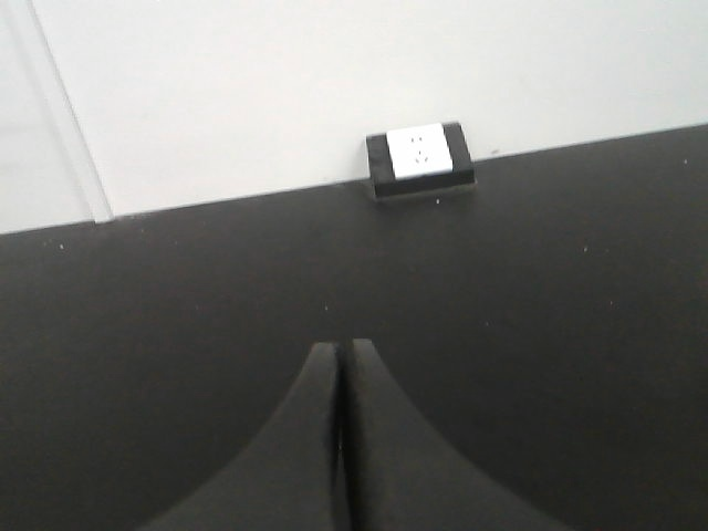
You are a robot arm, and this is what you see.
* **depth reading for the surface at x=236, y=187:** 87.2 centimeters
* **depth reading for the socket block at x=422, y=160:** 79.2 centimeters
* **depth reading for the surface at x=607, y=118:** 85.1 centimeters
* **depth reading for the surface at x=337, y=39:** 77.2 centimeters
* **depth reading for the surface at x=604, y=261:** 57.4 centimeters
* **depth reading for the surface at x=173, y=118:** 81.4 centimeters
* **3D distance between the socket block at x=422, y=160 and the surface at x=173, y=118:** 37.4 centimeters
